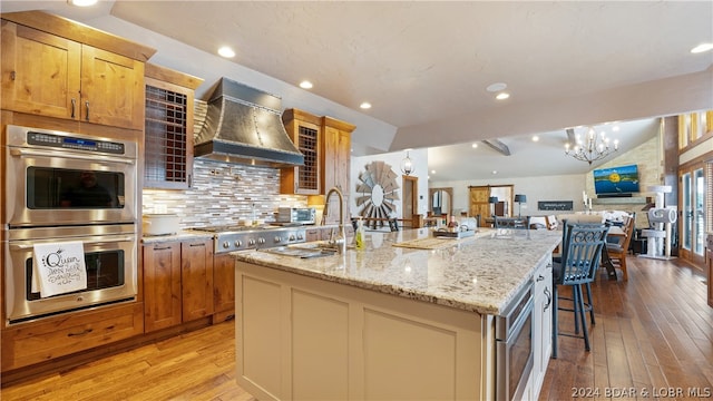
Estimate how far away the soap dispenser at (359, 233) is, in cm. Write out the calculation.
Edge pixels: (359, 218), (359, 249)
True size ≈ 19.2 cm
Apparent size = 249 - 218 = 31 px
Focal length ≈ 310 px
Depth = focal length · true size / apparent size = 310 · 19.2 / 31 = 192.0 cm
